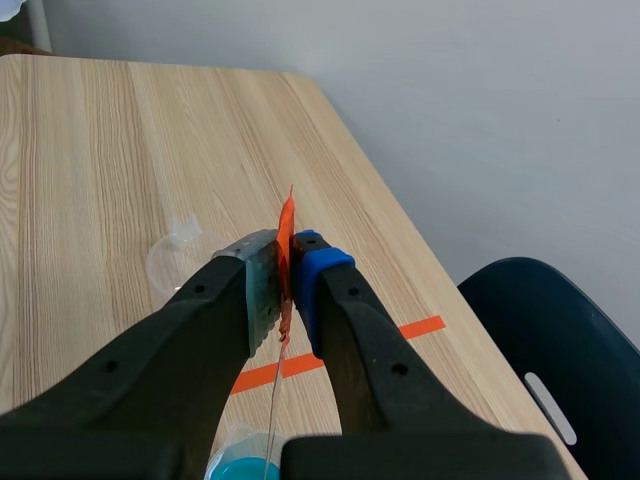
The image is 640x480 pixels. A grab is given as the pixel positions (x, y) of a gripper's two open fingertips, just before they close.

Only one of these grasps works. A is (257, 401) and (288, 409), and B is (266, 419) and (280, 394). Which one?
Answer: A

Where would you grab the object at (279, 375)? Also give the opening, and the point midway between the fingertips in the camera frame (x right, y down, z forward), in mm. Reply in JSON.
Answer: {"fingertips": [[259, 404], [286, 408]], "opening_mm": 30, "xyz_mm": [-56, 181, 418]}

